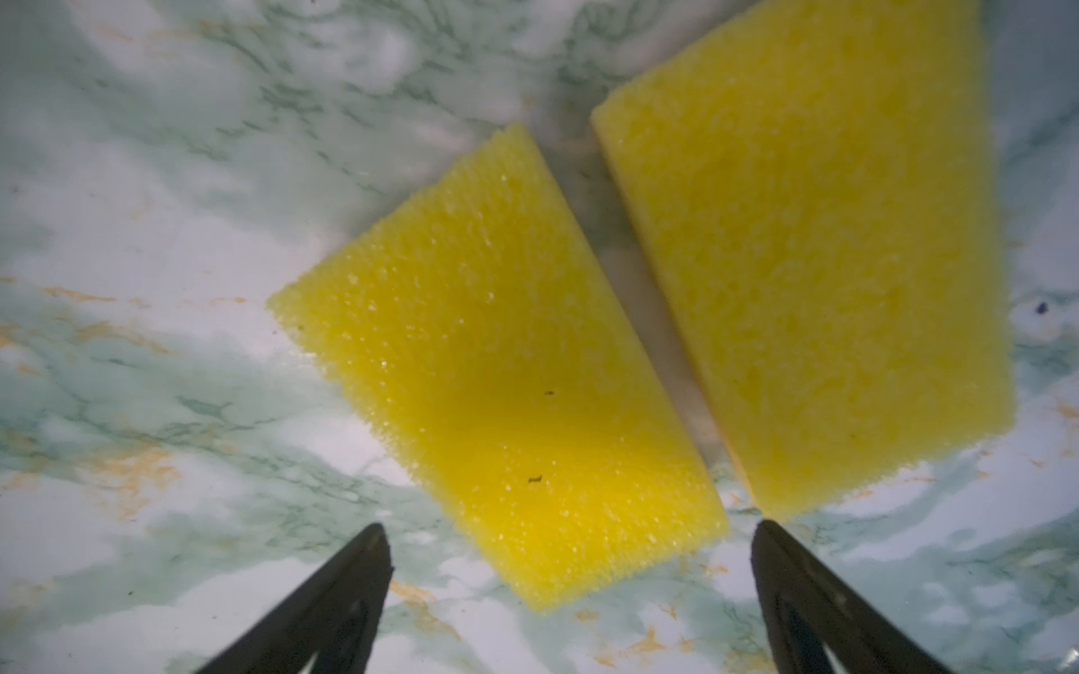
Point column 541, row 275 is 20 millimeters above the countertop.
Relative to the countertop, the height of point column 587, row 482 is 22 millimeters.
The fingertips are 33 millimeters off the countertop.
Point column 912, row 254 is 20 millimeters above the countertop.
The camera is 101 millimeters above the countertop.
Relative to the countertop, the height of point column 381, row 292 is 20 millimeters.
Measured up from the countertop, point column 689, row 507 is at 22 millimeters.
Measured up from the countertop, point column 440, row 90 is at 0 millimeters.
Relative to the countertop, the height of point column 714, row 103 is 19 millimeters.
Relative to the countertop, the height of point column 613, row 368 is 20 millimeters.
